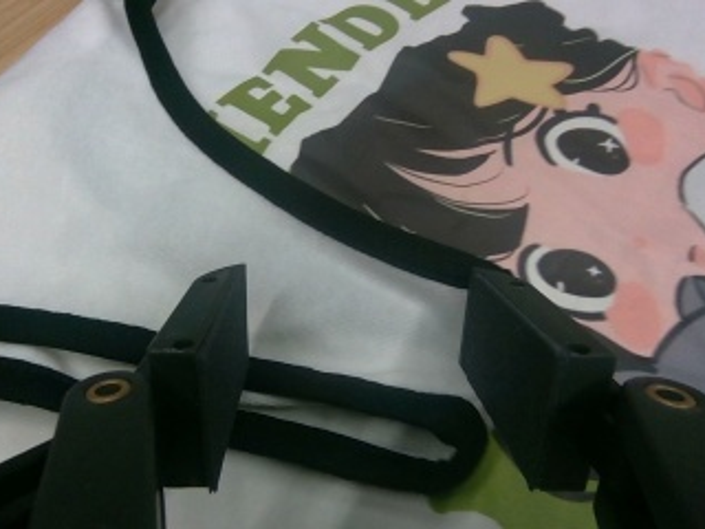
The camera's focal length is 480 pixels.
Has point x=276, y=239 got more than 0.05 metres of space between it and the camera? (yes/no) yes
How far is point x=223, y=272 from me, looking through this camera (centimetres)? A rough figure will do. 9 centimetres
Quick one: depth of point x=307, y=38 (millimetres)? 163 millimetres
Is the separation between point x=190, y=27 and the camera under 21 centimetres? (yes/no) yes
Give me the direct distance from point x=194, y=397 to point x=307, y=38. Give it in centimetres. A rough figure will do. 14 centimetres
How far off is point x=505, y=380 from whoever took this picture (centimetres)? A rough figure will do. 8 centimetres
